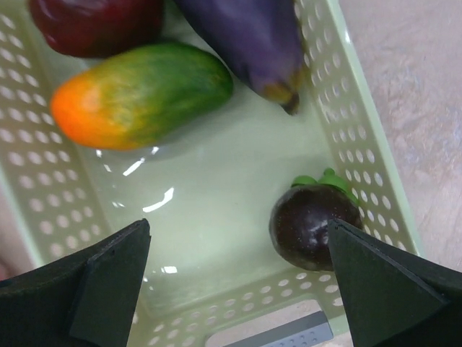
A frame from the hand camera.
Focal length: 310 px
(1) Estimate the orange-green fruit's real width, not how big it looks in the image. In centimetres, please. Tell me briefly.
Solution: My estimate is 5.7 centimetres.
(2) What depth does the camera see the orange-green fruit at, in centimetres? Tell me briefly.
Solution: It's roughly 19.4 centimetres from the lens.
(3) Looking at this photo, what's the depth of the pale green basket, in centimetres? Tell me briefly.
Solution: I'd estimate 19.8 centimetres.
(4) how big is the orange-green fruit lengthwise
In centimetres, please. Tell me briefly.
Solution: Roughly 11.0 centimetres.
